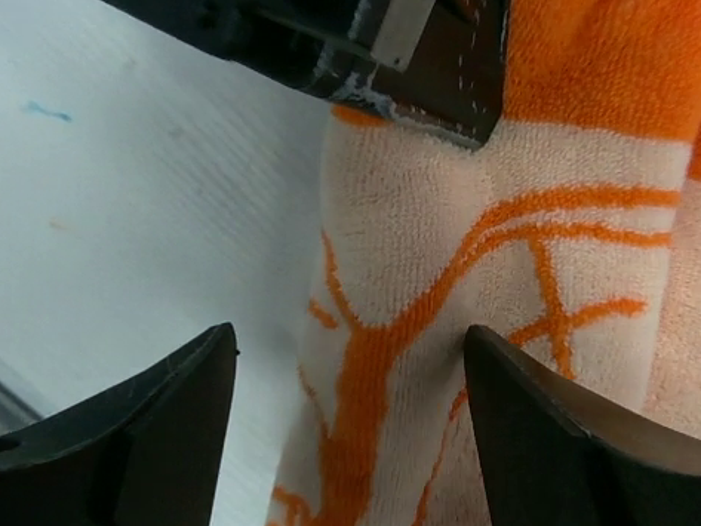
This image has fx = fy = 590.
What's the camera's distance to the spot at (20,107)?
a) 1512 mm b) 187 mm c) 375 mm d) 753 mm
b)

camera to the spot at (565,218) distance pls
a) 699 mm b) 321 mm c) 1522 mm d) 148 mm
d)

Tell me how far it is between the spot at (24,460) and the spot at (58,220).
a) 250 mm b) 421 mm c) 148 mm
c)

